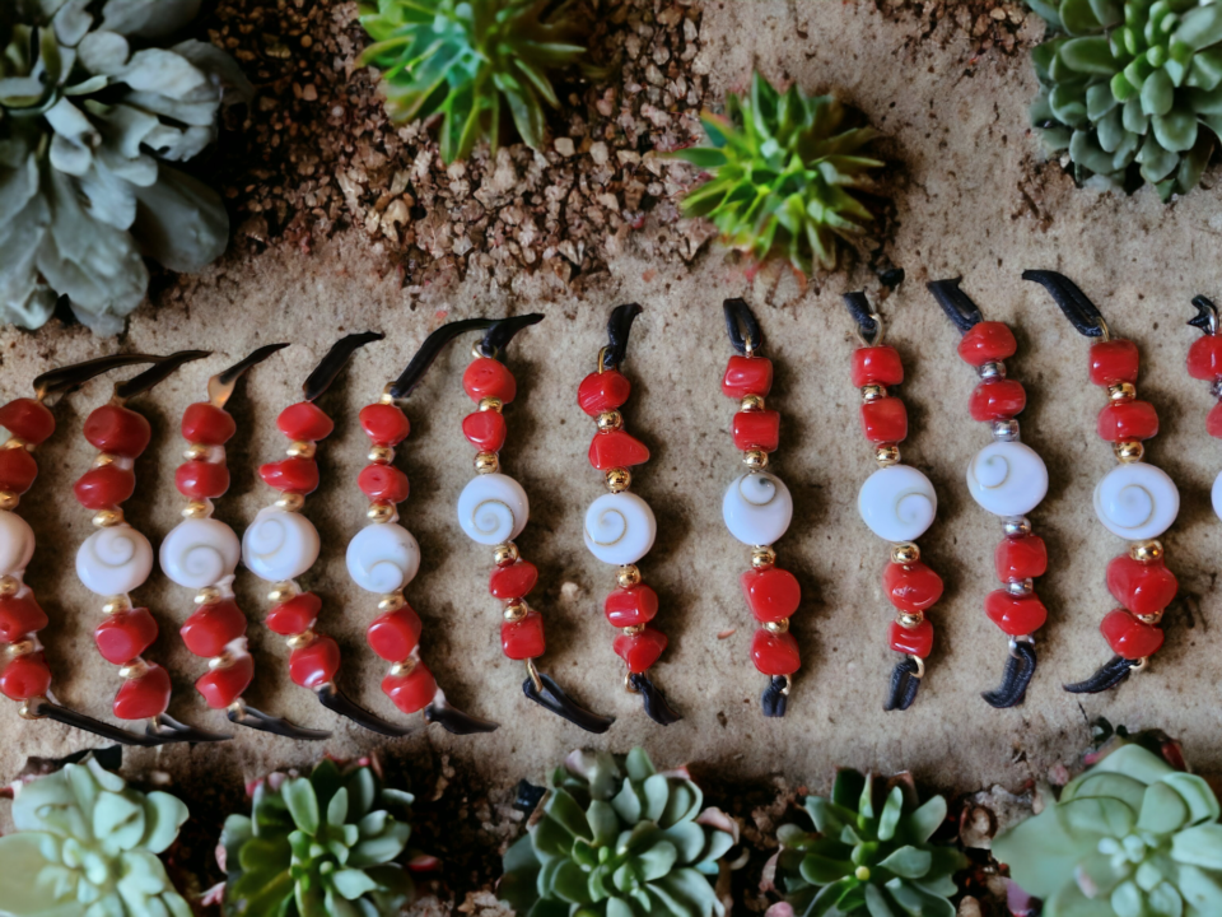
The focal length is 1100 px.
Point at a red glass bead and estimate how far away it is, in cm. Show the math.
Location: (1141, 585)
Opposite edges: (1108, 572), (1174, 596)
Apparent size = √((1174 − 1108)² + (596 − 572)²) = 70 px
Real size ≈ 1.1 cm
Depth = focal length × real size / apparent size = 1100 × 1.1 / 70 = 17.3 cm
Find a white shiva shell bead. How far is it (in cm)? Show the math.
Location: (1007, 478)
Opposite edges: (968, 469), (1046, 488)
Apparent size = √((1046 − 968)² + (488 − 469)²) = 80 px
Real size ≈ 1.3 cm
Depth = focal length × real size / apparent size = 1100 × 1.3 / 80 = 17.9 cm
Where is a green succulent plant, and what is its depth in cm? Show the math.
Location: (784, 175)
Opposite edges: (703, 116), (863, 233)
Apparent size = √((863 − 703)² + (233 − 116)²) = 198 px
Real size ≈ 3.1 cm
Depth = focal length × real size / apparent size = 1100 × 3.1 / 198 = 17.2 cm
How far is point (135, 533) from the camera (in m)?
0.189
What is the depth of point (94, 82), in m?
0.169
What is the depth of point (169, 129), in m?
0.170
